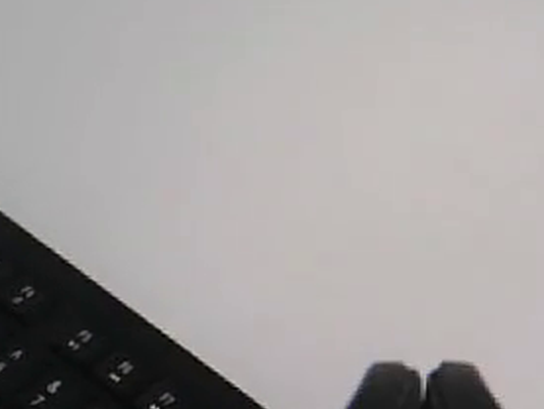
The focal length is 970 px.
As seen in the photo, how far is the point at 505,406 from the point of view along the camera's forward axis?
12.05 inches

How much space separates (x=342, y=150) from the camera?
15.88 inches

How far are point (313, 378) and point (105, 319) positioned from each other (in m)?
0.07

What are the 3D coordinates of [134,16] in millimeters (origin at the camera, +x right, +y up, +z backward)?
(-64, 89, -477)

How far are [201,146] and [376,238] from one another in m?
0.09

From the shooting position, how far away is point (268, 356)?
34.1 cm

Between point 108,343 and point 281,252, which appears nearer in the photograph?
point 108,343

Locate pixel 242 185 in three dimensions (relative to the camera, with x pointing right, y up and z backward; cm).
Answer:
(-1.2, 0.8, -39.9)

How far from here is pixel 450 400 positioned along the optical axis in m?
0.10

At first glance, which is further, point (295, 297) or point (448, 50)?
point (448, 50)

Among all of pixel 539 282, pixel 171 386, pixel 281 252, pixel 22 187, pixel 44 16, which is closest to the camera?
pixel 171 386

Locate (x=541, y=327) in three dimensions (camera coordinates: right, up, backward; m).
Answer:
(0.093, -0.043, -0.326)

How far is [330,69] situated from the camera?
437 mm

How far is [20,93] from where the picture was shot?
44.3cm

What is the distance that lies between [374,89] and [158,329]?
152 mm

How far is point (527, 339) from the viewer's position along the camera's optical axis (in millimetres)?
323

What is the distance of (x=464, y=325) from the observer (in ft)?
1.09

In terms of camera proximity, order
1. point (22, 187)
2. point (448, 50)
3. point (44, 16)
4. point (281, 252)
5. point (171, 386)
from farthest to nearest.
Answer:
1. point (44, 16)
2. point (448, 50)
3. point (22, 187)
4. point (281, 252)
5. point (171, 386)

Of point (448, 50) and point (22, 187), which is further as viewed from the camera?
point (448, 50)

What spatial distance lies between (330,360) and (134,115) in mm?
155

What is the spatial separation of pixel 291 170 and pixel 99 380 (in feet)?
0.41

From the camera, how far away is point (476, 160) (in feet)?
1.27

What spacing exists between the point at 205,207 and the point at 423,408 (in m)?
0.30
